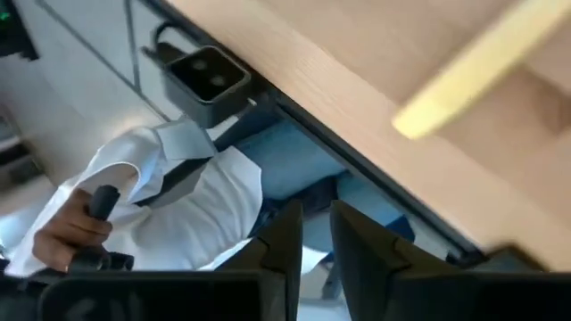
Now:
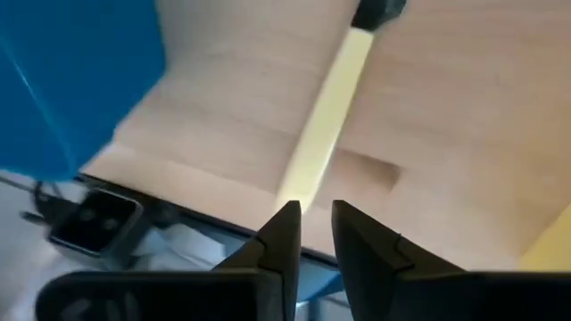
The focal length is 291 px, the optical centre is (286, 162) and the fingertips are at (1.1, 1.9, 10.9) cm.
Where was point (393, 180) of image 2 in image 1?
[563, 125]
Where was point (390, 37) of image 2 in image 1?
out of view
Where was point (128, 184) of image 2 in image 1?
[237, 51]
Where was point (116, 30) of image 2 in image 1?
out of view
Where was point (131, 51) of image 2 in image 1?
out of view
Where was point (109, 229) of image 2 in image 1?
[216, 85]
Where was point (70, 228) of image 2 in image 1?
[182, 69]
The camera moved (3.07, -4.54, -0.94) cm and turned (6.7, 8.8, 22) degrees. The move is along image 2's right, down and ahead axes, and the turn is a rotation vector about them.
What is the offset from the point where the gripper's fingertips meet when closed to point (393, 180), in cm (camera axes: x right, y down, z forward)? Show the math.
Same point in image 1: (563, 125)
Lens distortion: small
Corrected for the turn = (563, 125) rotated by (-6.7, -8.8, -22) degrees = (461, 81)
Shift in y = 81 - 180 = -99 px
Pixels from centre = 81 - 162 = -81 px
Depth = (focal length × move down - pixels from centre × move ahead) / shift = (291 × (-4.54) - (-81) × (-0.94)) / (-99) = (-1321.14 - 76.14) / (-99) = -1397.28 / (-99) = 14.1 cm
Right of the camera = (x - centre x) × depth / focal length = (393 - 286) × 14.1 / 291 = 5.2 cm
Down from the camera = (y - centre y) × depth / focal length = (180 - 162) × 14.1 / 291 = 0.9 cm
From the fingertips = (right, down, depth) - fingertips = (5.2, 0.9, 14.1) - (1.1, 1.9, 10.9) = (4.1, -1.0, 3.2) cm
If I closed now, would that point be between the fingertips? no
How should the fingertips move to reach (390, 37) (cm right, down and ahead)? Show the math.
Same point in image 1: out of view, so can't triangulate
Depth ≈ 10.2 cm
Right of the camera = (x - centre x) × depth / focal length = (390 - 286) × 10.2 / 291 = 3.6 cm
Down from the camera = (y - centre y) × depth / focal length = (37 - 162) × 10.2 / 291 = -4.4 cm
From the fingertips = (right, down, depth) - fingertips = (3.6, -4.4, 10.2) - (1.1, 1.9, 10.9) = (2.5, -6.3, -0.7) cm
If I closed now, would that point be between the fingertips? no
